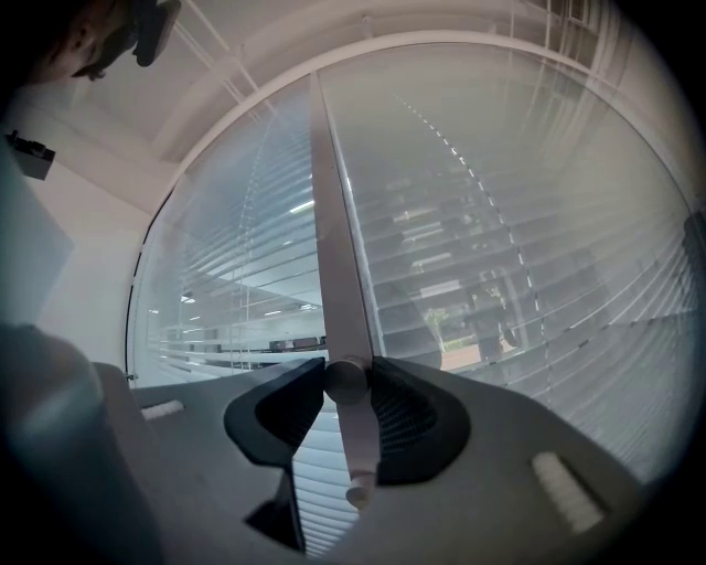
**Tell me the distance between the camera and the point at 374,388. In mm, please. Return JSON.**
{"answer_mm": 95}

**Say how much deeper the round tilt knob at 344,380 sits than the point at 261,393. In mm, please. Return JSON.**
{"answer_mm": 45}

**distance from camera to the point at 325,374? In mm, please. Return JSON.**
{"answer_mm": 96}

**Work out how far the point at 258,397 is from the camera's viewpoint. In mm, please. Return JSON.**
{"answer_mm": 48}

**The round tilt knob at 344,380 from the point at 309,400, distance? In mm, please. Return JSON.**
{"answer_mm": 27}

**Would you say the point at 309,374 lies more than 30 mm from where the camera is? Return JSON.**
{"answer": true}

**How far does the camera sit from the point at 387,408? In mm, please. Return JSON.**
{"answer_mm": 77}

